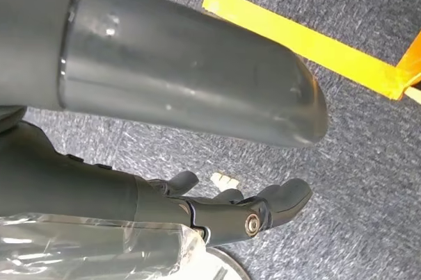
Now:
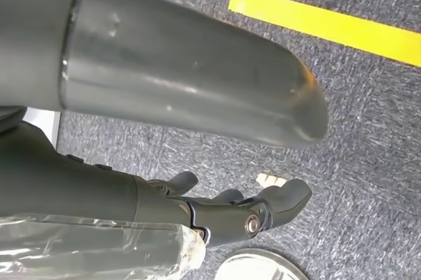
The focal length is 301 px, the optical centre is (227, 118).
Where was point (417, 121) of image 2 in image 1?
[365, 140]
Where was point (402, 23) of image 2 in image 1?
[362, 47]
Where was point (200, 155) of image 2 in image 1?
[158, 147]
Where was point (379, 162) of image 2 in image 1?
[326, 174]
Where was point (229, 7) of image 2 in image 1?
[203, 6]
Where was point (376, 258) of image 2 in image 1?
[313, 263]
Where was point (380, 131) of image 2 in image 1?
[331, 146]
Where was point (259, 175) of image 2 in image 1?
[214, 174]
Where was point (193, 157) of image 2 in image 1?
[152, 149]
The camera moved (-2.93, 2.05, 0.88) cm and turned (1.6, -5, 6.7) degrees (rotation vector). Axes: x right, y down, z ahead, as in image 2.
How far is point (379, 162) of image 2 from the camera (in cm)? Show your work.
Match in image 1: (326, 174)
Lens distortion: small
With the camera's turn undone = (326, 174) rotated by (-1.6, 5, -6.7) degrees = (363, 171)
Shift in x = 363 - 379 = -16 px
Pixels from centre = 363 - 227 = 136 px
Depth = (focal length * move right - pixels from centre * move ahead) / shift = (301 * (-2.93) - 136 * 0.88) / (-16) = (-881.93 - 119.68) / (-16) = -1001.61 / (-16) = 62.6 cm
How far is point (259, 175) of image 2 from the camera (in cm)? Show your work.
Match in image 1: (214, 174)
Lens distortion: small
With the camera's turn undone = (214, 174) rotated by (-1.6, 5, -6.7) degrees = (247, 182)
Shift in x = 247 - 259 = -12 px
Pixels from centre = 247 - 227 = 20 px
Depth = (focal length * move right - pixels from centre * move ahead) / shift = (301 * (-2.93) - 20 * 0.88) / (-12) = (-881.93 - 17.6) / (-12) = -899.53 / (-12) = 75.0 cm
